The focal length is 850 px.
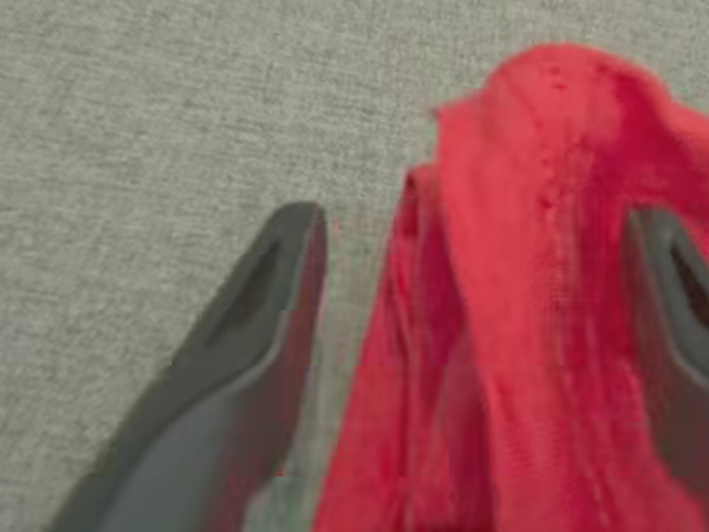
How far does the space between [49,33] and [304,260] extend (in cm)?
8.6

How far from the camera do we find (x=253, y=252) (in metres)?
0.098

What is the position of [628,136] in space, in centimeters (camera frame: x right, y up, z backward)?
(3.5, 1.6, -10.4)

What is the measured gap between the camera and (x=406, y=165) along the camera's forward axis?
14.6cm

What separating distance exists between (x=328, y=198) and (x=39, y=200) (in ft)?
0.146

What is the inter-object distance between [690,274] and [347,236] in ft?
0.199

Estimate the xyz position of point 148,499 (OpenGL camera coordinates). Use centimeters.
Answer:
(-1.6, -1.9, -7.2)

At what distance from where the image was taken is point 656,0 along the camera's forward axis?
0.582 feet

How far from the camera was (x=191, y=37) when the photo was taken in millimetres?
157

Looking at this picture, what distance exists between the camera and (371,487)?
111mm

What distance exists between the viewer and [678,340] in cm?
8.4

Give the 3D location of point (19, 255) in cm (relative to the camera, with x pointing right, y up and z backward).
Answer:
(-4.9, 0.2, -13.1)

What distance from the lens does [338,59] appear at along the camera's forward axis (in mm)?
158

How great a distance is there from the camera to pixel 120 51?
0.154 meters

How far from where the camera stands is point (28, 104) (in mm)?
146

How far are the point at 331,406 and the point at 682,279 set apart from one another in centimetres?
5.3

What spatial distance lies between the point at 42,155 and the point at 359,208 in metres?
0.051
